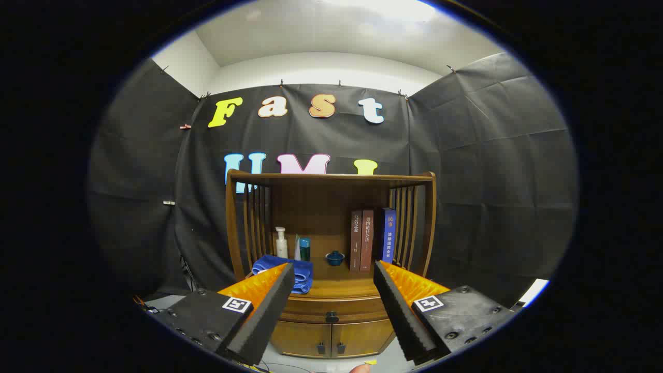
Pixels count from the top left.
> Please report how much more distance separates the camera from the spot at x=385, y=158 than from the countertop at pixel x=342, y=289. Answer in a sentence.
The spot at x=385, y=158 is more remote from the camera than the countertop at pixel x=342, y=289 by 68.4 cm.
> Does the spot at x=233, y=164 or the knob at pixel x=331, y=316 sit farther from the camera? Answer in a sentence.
Of the spot at x=233, y=164 and the knob at pixel x=331, y=316, the one sitting further away is the spot at x=233, y=164.
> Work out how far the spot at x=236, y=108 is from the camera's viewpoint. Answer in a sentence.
The spot at x=236, y=108 lies at roughly 101.3 cm from the camera.
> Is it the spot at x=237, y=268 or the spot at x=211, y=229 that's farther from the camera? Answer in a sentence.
Of the spot at x=237, y=268 and the spot at x=211, y=229, the more distant from the viewpoint is the spot at x=211, y=229.
